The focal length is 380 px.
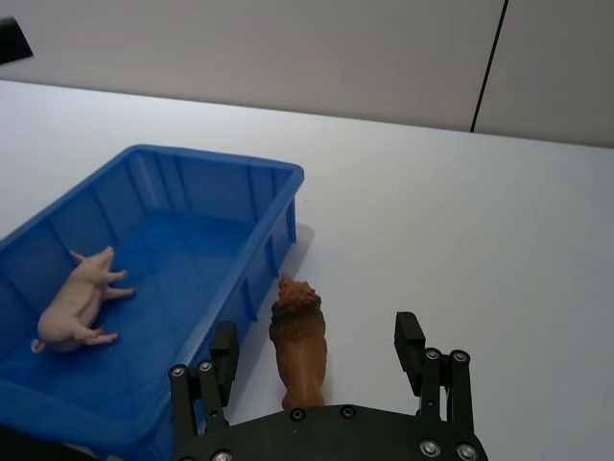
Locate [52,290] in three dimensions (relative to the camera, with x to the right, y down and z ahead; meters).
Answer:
(-0.199, 0.047, 0.295)

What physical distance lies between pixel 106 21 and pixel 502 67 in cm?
58.5

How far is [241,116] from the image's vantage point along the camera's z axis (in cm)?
57.4

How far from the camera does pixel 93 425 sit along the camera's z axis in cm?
16.9

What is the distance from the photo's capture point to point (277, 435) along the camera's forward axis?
0.345ft

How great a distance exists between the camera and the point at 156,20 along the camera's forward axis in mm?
562

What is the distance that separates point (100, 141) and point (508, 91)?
0.56 meters

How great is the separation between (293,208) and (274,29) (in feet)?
1.06

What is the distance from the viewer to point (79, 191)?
30.6cm

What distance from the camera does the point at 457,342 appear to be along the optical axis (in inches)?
10.99

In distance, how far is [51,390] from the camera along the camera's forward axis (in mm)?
250

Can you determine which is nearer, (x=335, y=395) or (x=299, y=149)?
(x=335, y=395)

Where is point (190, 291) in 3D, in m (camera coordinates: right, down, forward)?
(-0.096, 0.051, 0.315)

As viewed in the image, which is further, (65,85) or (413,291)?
(65,85)

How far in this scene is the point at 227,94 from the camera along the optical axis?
0.61 m

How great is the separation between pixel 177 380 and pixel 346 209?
0.939 ft

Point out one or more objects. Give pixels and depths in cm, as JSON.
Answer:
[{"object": "pink doll", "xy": [81, 298], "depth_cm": 27.1}, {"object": "brown doll", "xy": [299, 336], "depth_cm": 21.6}, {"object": "table", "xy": [460, 221], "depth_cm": 38.5}, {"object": "box", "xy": [280, 174], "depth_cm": 32.9}]

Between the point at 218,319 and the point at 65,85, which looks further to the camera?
the point at 65,85
